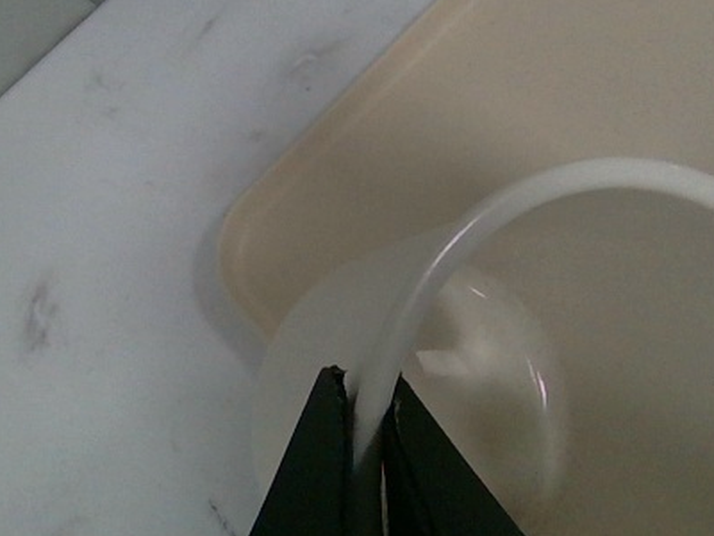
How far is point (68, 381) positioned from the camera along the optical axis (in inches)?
11.86

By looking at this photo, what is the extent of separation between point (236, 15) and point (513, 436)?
0.830 ft

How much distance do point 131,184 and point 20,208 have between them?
0.206 ft

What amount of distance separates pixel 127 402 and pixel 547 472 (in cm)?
17.8

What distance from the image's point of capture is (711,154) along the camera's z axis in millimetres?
269

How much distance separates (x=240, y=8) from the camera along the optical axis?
348mm

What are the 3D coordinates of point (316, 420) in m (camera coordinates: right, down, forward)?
(-0.005, 0.018, 0.087)

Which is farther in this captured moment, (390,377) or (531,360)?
(531,360)

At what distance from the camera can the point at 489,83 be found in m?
0.300

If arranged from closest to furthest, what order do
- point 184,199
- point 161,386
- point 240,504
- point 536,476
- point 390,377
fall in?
point 390,377
point 536,476
point 240,504
point 161,386
point 184,199

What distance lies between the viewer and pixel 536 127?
289 mm

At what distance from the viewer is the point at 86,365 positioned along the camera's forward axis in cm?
30.2

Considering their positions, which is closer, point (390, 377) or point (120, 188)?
point (390, 377)

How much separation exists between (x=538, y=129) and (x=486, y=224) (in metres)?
0.209

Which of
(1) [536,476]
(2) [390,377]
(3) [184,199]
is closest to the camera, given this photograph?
(2) [390,377]

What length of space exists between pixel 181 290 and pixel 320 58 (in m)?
0.124

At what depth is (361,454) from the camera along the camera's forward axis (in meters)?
0.087

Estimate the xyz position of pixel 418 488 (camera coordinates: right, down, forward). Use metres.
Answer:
(0.006, 0.023, 0.077)

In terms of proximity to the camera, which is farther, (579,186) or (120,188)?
(120,188)

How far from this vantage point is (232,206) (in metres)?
0.300

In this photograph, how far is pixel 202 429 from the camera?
281 millimetres

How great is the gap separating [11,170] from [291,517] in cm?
33.4

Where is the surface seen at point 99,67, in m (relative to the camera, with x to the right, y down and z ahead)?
(-0.135, -0.106, 0.357)
